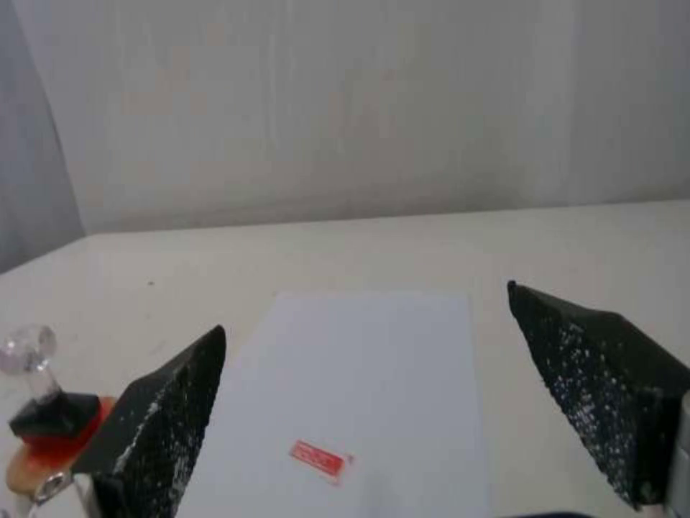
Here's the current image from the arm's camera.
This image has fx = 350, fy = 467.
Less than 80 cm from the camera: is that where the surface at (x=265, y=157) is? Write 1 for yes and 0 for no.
1
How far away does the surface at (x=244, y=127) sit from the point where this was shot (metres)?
0.607 m or so.
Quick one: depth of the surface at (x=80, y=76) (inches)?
25.2 in or so.
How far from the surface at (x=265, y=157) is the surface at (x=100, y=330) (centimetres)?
Just about 32.9 cm.
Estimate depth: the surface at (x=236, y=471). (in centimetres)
It's about 22.3 cm away.
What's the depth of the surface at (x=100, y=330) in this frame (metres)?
It's roughly 0.386 m from the lens.
